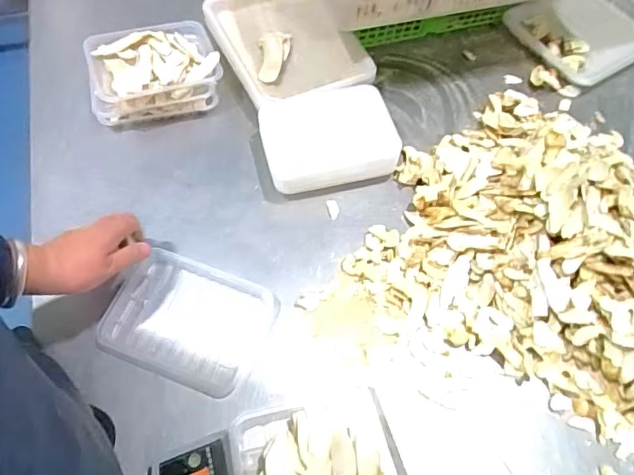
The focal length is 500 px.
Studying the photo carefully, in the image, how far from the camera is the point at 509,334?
63.4cm

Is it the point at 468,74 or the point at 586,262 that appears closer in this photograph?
the point at 586,262

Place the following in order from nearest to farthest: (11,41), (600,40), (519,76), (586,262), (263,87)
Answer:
1. (586,262)
2. (263,87)
3. (519,76)
4. (600,40)
5. (11,41)

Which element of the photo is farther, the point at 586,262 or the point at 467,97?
the point at 467,97

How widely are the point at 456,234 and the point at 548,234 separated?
0.365 feet

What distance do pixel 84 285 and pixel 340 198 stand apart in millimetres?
369

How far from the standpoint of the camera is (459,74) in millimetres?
904

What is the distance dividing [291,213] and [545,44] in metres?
0.58

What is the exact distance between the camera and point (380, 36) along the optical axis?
890mm

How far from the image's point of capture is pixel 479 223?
0.67m

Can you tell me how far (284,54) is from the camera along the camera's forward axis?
0.83 meters

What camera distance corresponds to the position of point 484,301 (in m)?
0.66

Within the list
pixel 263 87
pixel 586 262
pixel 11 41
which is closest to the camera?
pixel 586 262

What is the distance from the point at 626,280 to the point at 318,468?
407 mm

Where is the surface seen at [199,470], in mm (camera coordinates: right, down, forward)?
(-116, 230, 496)

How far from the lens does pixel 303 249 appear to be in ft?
2.26

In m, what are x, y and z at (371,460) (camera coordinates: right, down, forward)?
(0.049, 0.198, 0.450)

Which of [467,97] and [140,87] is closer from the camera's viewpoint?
[140,87]

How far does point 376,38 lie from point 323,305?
512 millimetres

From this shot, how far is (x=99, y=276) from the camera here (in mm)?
540

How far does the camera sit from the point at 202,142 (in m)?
0.77

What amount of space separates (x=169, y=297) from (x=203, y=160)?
0.22 metres

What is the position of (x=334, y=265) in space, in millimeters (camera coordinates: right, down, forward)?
(24, 38, 679)
